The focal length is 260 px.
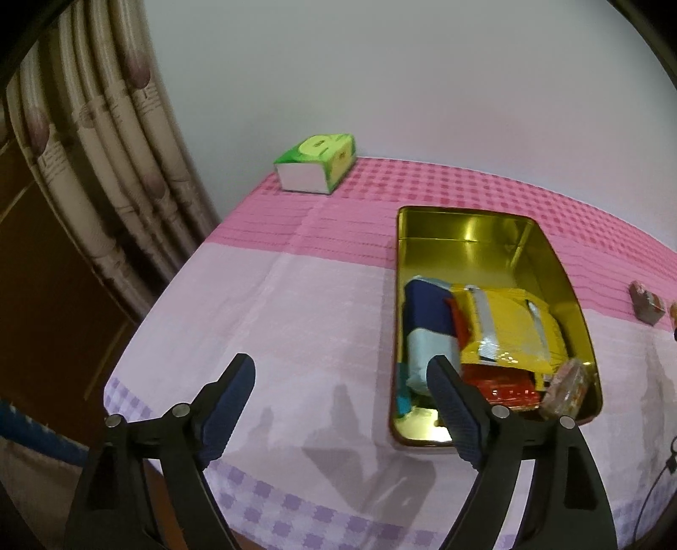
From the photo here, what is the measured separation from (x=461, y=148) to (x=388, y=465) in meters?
0.495

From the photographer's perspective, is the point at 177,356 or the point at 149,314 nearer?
the point at 177,356

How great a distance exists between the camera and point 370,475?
0.153 metres

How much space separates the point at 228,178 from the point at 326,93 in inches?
15.46

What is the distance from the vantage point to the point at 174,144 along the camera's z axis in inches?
22.20

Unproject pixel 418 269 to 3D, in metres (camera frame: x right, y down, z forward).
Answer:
(0.086, -0.018, 0.273)

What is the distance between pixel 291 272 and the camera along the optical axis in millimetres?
296

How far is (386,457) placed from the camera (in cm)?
16.1

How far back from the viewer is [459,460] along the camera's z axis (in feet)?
0.487

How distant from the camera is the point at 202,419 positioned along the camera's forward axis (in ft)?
0.210

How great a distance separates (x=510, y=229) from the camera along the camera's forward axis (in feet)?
0.851

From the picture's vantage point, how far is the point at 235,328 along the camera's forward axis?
25.3 cm

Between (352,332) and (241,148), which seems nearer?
(352,332)

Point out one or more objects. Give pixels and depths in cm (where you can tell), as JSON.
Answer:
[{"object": "yellow foil packet", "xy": [508, 334], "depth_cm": 14.6}, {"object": "blue-and-pale packet", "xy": [427, 334], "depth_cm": 18.4}, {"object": "small clear-wrapped sweet", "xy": [569, 387]}, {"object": "green tissue box", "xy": [320, 163], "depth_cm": 36.0}, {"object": "red wrapper", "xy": [504, 387], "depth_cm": 13.4}, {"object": "pink tablecloth", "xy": [296, 305], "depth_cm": 26.5}]

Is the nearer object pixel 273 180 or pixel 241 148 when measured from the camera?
pixel 273 180

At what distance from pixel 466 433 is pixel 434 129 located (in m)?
0.484

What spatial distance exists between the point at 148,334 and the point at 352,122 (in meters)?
0.497

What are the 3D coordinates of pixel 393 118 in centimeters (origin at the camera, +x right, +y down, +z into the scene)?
(10.1, -31.0, 40.3)
